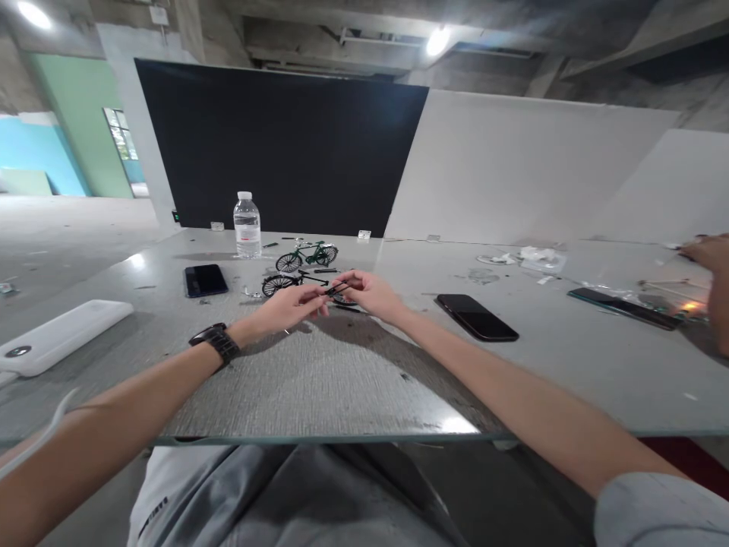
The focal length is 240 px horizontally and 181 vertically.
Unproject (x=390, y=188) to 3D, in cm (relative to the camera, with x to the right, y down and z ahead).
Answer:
(8.6, -40.0, 85.9)

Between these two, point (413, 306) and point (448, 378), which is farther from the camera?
point (413, 306)

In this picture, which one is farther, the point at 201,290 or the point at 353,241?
the point at 353,241

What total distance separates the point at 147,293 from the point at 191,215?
1.718ft

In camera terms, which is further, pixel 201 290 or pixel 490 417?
pixel 201 290

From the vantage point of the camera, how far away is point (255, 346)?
1.051ft

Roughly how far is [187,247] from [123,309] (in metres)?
0.380

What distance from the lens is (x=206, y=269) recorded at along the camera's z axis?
0.492m

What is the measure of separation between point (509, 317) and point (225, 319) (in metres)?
0.544

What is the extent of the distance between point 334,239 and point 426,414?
74.1 centimetres

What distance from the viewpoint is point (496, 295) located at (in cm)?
63.1

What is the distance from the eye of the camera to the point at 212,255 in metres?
0.586

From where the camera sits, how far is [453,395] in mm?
319

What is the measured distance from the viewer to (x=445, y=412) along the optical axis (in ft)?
0.966

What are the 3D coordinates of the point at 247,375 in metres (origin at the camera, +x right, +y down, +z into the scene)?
(-0.146, 0.169, 0.276)

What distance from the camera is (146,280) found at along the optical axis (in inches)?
16.93

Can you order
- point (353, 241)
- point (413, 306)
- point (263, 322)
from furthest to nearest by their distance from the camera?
1. point (353, 241)
2. point (413, 306)
3. point (263, 322)

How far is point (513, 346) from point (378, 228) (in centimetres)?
66.3

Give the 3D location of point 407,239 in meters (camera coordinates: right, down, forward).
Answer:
(0.165, -0.183, 1.000)

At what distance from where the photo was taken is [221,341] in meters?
0.256

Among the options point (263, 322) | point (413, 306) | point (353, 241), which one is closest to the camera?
point (263, 322)

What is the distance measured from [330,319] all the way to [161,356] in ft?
0.842

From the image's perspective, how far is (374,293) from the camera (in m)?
0.380
